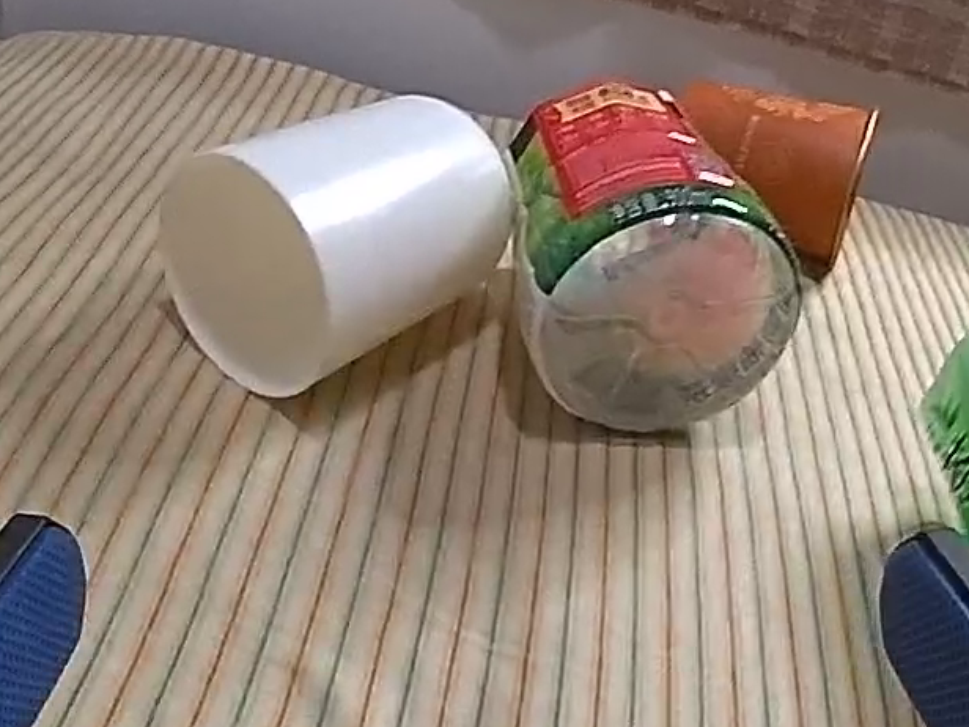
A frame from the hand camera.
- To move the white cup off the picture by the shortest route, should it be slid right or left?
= left
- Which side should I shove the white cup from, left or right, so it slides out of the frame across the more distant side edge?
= left
